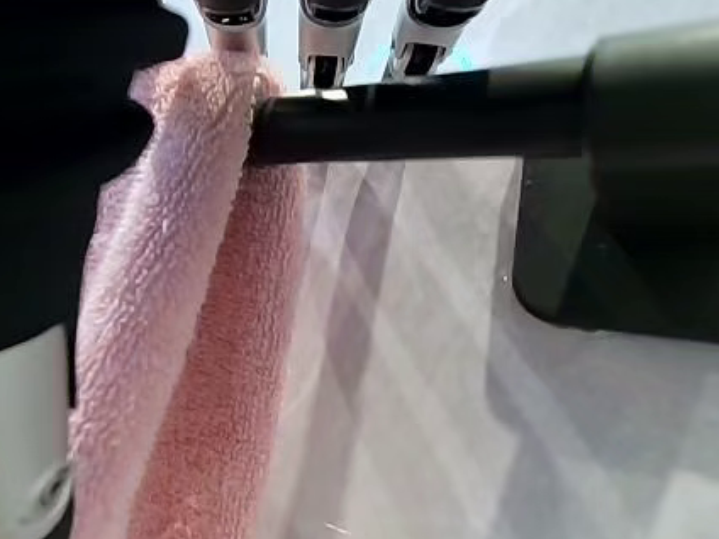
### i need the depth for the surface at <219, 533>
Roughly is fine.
156 mm

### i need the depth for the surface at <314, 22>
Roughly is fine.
123 mm

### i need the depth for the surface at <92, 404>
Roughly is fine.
113 mm

